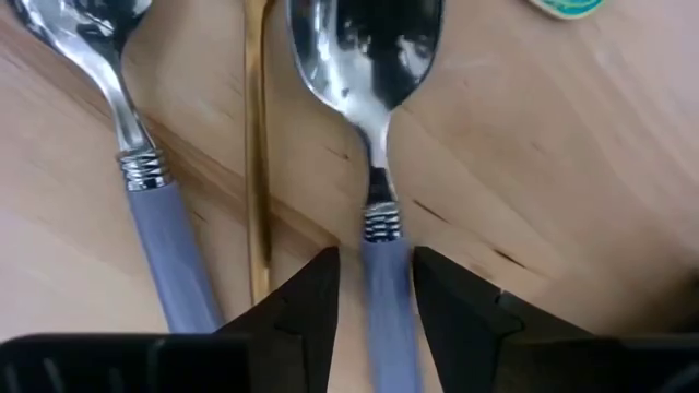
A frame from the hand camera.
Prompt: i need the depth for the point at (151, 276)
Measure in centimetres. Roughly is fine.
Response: 10 cm

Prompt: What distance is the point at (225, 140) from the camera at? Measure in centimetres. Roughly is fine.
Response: 9 cm

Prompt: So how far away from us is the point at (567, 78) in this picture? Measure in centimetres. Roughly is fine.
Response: 9 cm

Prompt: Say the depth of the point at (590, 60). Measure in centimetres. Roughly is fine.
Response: 9 cm

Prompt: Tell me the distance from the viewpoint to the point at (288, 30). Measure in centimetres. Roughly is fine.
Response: 8 cm

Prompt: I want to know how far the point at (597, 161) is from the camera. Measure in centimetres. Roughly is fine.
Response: 10 cm

